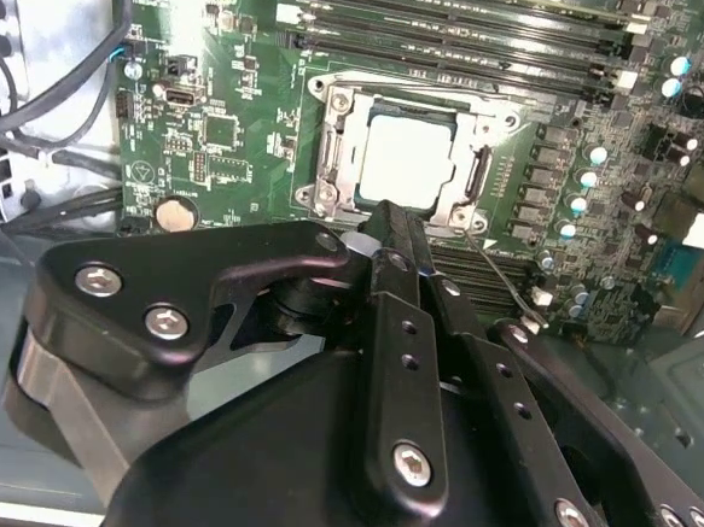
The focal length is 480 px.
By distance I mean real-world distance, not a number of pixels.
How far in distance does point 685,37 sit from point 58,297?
0.26 m

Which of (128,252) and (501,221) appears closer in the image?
(128,252)

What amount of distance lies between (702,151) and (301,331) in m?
0.23

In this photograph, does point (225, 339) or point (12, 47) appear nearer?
point (225, 339)

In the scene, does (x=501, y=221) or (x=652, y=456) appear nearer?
(x=652, y=456)

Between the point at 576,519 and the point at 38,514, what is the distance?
0.513ft

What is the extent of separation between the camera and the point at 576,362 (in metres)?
0.27

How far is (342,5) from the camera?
208mm

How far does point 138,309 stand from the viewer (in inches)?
2.78

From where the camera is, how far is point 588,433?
95 millimetres

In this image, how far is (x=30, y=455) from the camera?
6.49 inches

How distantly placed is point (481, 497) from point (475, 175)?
19.3 centimetres

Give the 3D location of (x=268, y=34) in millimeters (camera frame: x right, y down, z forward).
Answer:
(-38, -106, 219)

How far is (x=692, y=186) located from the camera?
23.4 centimetres

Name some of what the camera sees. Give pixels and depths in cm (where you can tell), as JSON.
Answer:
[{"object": "green motherboard", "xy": [208, 148], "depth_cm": 24.6}, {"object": "thin wire lever", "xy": [513, 292]}, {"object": "square metal bracket", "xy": [329, 148], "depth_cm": 23.7}]

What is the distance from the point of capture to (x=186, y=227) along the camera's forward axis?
0.26m

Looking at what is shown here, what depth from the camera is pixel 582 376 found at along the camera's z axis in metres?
0.26

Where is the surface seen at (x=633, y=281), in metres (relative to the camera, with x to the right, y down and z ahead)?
(0.162, 0.010, 0.271)
